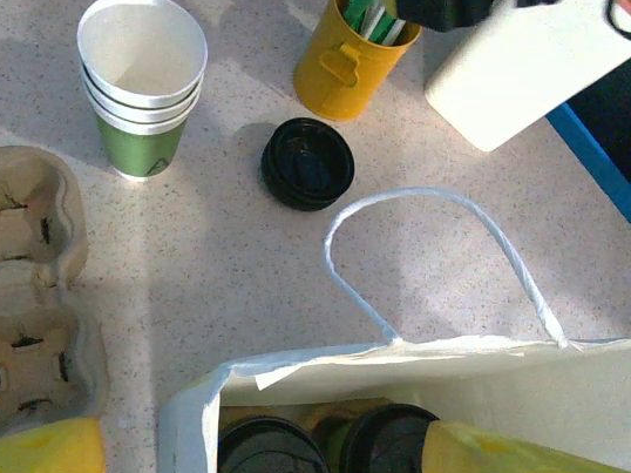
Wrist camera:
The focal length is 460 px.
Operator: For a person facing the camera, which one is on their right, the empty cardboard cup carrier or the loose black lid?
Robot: the empty cardboard cup carrier
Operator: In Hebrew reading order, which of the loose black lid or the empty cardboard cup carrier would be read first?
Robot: the loose black lid
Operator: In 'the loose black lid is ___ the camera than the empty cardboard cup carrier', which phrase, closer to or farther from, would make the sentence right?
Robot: farther from
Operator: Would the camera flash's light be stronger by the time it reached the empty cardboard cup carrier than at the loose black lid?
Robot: yes
